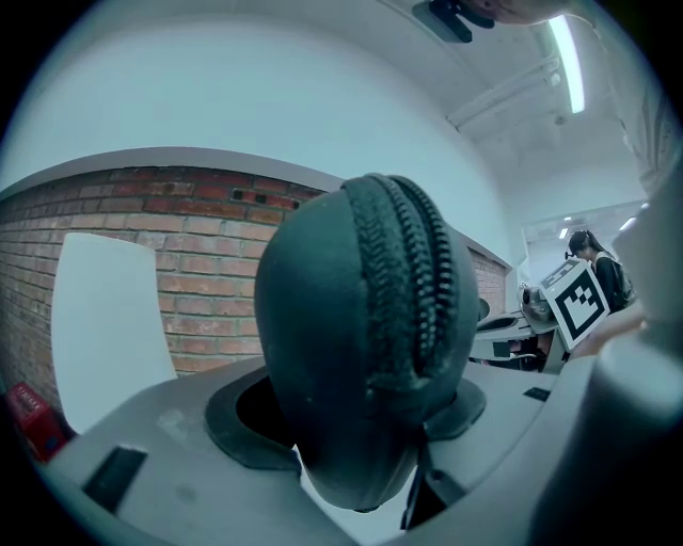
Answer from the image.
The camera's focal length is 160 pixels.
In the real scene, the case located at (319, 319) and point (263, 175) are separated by 554 mm, point to point.
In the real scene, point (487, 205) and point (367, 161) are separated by 1595 mm, point to point.
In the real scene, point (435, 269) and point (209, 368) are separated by 602 mm, point to point.
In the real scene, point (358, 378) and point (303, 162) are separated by 506 mm, point to point.
